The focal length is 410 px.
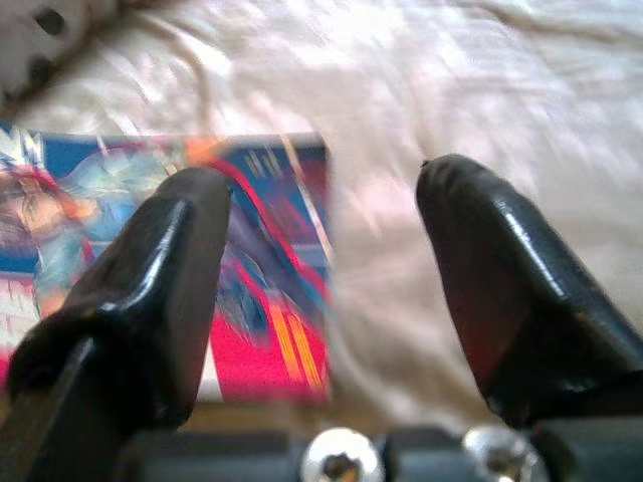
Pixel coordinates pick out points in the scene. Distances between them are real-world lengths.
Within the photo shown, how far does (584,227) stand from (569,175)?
0.151 ft

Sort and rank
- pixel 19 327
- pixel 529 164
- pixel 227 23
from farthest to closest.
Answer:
pixel 227 23 → pixel 529 164 → pixel 19 327

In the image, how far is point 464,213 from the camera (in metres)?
0.075

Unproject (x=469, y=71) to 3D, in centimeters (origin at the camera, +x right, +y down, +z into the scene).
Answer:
(13.3, -14.1, 35.2)

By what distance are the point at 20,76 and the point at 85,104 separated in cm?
4.6

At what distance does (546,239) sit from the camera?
63 mm

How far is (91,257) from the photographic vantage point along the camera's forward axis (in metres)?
0.221

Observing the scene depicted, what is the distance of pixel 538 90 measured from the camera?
1.128 feet

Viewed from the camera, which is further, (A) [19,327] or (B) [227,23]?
(B) [227,23]

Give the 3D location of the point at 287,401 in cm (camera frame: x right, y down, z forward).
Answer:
(-1.5, 8.5, 20.4)

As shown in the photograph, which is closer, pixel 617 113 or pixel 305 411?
pixel 305 411

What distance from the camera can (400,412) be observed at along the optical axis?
0.215m

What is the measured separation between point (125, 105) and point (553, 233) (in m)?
0.309

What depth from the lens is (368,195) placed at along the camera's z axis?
270mm

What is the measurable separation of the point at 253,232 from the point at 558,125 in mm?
261

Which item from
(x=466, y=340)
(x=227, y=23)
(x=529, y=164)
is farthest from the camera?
(x=227, y=23)

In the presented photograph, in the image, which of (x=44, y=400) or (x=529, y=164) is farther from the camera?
(x=529, y=164)

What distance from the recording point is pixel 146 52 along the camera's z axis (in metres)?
0.330

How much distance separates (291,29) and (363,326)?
10.88 inches

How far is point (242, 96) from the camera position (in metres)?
0.312

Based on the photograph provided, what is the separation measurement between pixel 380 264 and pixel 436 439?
0.644 feet

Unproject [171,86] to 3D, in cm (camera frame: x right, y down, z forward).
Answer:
(-11.2, -11.3, 31.2)

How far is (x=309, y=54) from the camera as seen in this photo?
34.5cm
